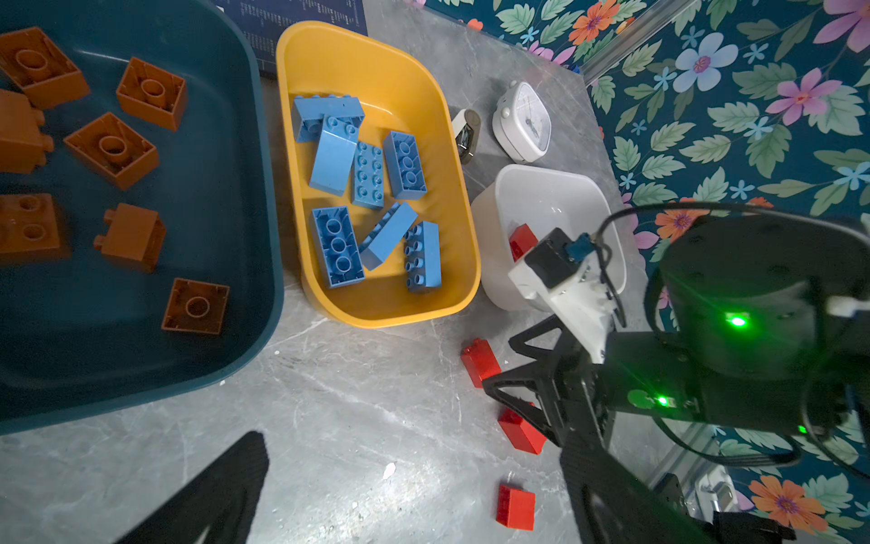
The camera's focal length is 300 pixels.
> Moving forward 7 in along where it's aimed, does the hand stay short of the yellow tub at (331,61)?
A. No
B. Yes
B. Yes
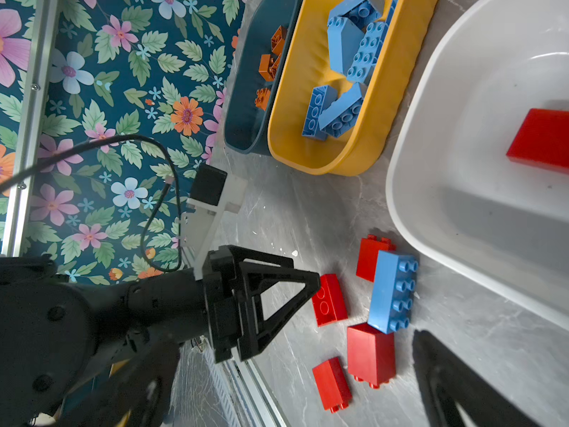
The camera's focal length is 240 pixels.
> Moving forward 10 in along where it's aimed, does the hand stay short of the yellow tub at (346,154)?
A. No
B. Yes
A. No
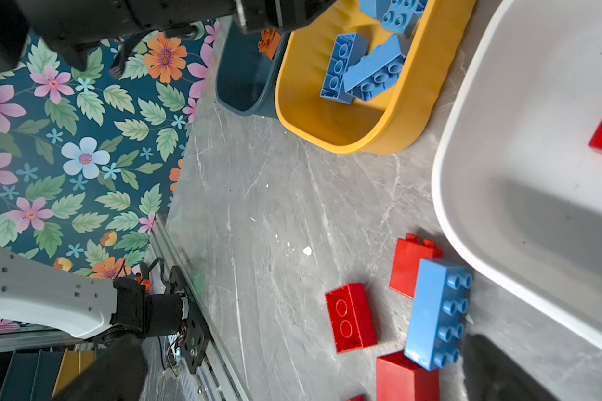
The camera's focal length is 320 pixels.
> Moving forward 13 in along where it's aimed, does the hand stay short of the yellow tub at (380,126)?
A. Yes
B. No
B. No
